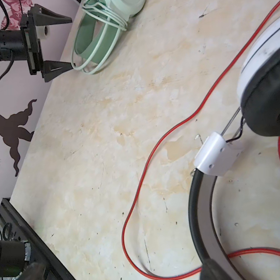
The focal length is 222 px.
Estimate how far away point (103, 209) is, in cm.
35.4
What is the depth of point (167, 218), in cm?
26.5
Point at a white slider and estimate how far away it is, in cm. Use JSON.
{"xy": [213, 157], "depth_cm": 18.8}
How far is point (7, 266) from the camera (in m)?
0.429
